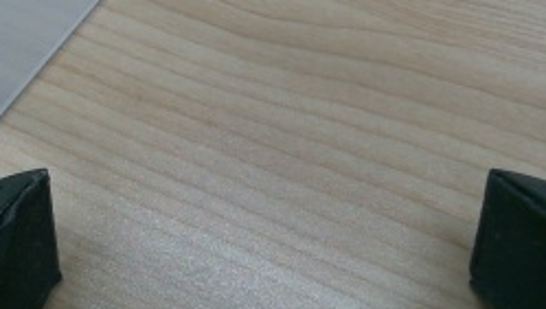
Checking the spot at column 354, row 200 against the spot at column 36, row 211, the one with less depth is the spot at column 36, row 211.
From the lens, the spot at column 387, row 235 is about 10.8 centimeters away.
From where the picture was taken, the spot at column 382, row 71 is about 13.0 centimeters away.
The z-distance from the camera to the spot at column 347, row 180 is 11.4 centimeters.
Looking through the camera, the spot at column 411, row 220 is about 11.1 centimeters away.
